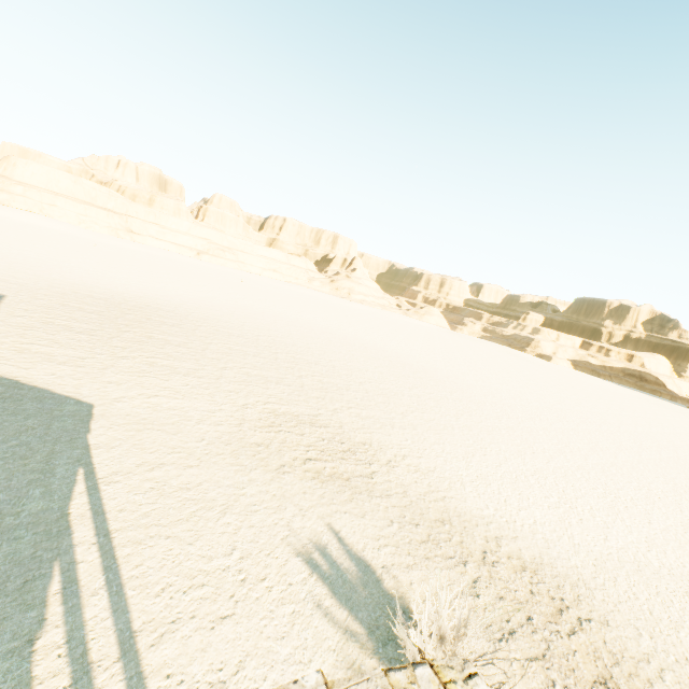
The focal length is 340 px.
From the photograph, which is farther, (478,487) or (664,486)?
(664,486)

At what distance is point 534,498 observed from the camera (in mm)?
11383

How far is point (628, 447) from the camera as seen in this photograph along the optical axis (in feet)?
73.8

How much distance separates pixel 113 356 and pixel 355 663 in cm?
1242

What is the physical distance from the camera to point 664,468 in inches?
783

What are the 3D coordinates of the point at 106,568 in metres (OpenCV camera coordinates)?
(-3.54, 3.33, 5.11)

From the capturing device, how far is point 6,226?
40.6m

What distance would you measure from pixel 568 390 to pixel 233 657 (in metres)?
49.4

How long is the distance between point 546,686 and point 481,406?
17470 mm

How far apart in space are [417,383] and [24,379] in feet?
62.6

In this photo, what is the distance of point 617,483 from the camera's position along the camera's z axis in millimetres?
15109

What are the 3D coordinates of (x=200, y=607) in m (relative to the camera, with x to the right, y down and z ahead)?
(-2.07, 3.79, 4.96)

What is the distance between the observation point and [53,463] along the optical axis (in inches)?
269

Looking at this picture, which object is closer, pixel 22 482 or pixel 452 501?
pixel 22 482

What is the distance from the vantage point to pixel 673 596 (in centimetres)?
841

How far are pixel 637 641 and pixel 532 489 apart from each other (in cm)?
545

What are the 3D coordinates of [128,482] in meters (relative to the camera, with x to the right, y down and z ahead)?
(-4.32, 2.77, 6.90)

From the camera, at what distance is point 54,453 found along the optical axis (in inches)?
279

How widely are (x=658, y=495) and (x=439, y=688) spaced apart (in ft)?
64.9

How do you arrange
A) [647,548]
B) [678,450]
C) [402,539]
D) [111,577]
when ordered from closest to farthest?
[111,577] < [402,539] < [647,548] < [678,450]

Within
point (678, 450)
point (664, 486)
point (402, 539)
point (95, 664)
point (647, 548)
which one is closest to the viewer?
point (95, 664)

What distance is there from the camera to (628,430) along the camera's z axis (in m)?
28.5
